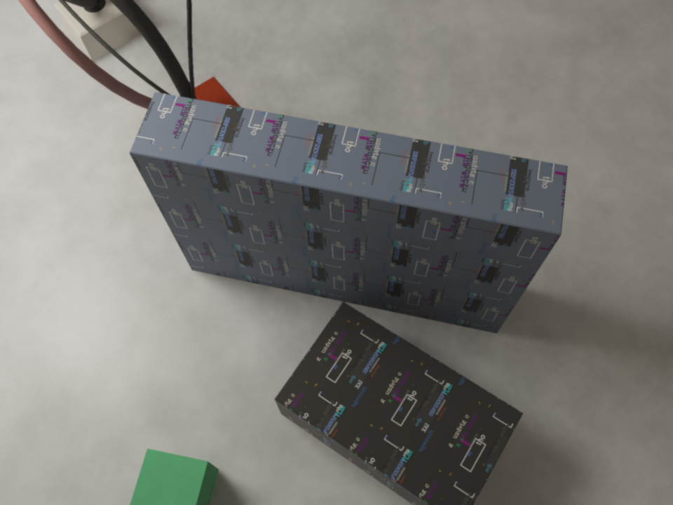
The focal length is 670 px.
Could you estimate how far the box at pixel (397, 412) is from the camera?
0.527 meters.

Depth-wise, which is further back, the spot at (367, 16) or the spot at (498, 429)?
My answer is the spot at (367, 16).

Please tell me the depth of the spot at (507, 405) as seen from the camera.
About 0.528 meters from the camera.

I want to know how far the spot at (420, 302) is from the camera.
0.590 meters.

